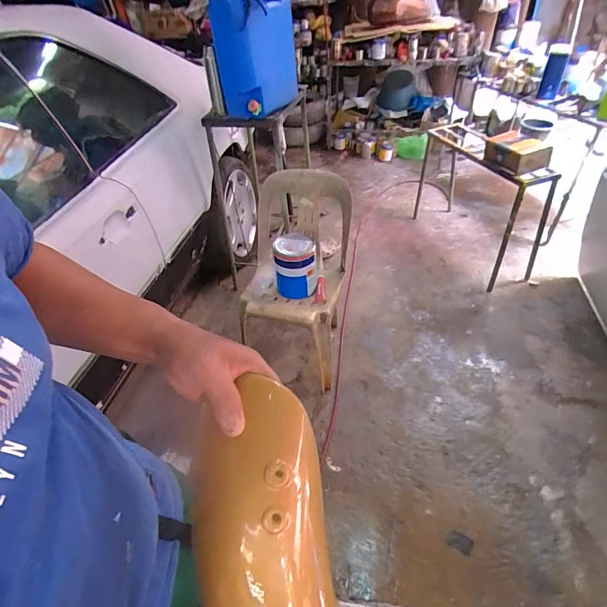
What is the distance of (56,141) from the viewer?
1.733 metres

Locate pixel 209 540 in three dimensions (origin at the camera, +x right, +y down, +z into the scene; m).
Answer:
(-0.085, 0.215, 0.354)

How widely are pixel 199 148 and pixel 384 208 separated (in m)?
1.345

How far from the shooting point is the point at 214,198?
1.857m

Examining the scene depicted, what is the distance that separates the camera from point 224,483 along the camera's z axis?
0.365 m

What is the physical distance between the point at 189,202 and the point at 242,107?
0.535 meters

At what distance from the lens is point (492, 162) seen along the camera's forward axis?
1.774m

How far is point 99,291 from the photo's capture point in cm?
40.0

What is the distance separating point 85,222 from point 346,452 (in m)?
1.201

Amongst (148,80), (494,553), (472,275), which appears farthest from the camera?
(472,275)

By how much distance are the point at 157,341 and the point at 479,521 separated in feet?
4.134

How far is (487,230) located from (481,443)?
1.419m

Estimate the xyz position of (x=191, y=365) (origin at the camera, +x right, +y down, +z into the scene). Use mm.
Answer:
(-98, 54, 338)

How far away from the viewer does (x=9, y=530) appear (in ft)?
0.832

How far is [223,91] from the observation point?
4.852 ft

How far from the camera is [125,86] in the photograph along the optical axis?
5.388ft

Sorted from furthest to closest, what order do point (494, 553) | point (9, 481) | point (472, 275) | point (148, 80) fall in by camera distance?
point (472, 275)
point (148, 80)
point (494, 553)
point (9, 481)

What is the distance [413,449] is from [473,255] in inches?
47.81

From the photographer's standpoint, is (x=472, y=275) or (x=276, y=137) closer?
(x=276, y=137)

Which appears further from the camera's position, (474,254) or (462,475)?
(474,254)

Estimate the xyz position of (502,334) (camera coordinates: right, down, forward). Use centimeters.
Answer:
(90.2, 14.3, 176.5)

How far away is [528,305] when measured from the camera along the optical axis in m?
1.858
